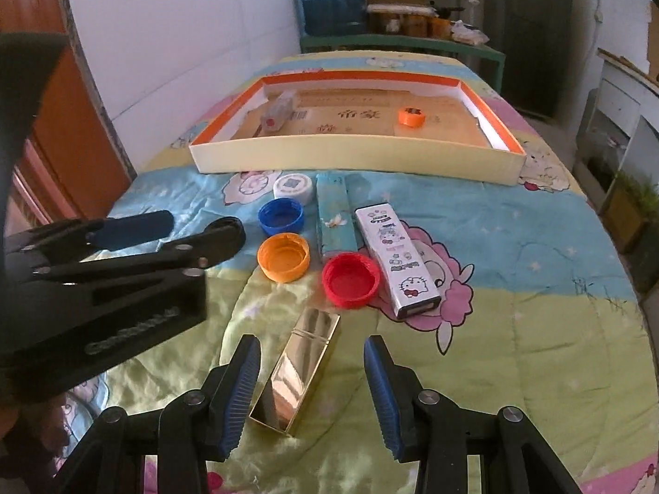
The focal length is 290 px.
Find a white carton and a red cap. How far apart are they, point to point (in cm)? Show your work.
White carton: at (413, 292), depth ≈ 14.2 cm
Red cap: at (351, 277), depth ≈ 16.0 cm
Difference in the image plane ≈ 3.1 cm
Depth difference = 16.0 - 14.2 = 1.8 cm
Distance = √(difference in the image plane² + depth difference²) = √(3.1² + 1.8²) = 3.6 cm
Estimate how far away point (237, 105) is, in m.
0.308
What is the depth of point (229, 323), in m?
0.155
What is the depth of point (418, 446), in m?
0.062
